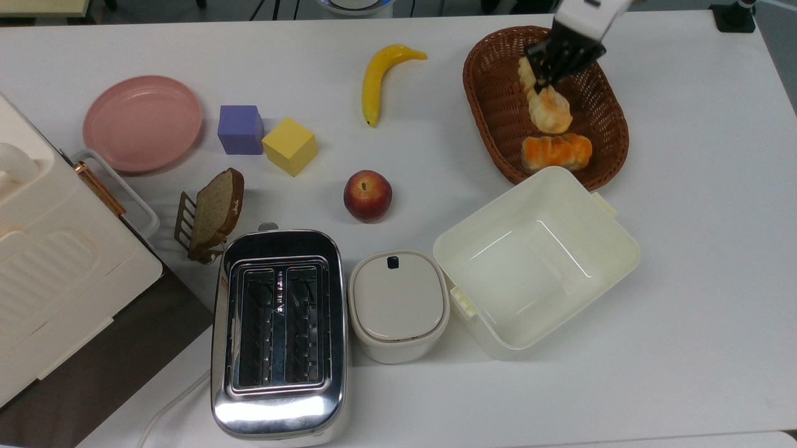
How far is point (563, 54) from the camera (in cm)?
79.8
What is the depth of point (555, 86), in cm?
87.6
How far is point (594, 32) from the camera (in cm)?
68.4
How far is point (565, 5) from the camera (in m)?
0.68
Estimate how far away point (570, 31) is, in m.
0.76
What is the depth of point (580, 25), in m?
0.69
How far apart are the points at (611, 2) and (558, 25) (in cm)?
9.5
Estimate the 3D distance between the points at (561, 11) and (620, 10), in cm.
8.1
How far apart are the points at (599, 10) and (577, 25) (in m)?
0.03
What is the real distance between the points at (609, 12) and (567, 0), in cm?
5.3
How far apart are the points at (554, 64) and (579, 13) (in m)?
0.15
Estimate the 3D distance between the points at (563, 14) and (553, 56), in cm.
12.8
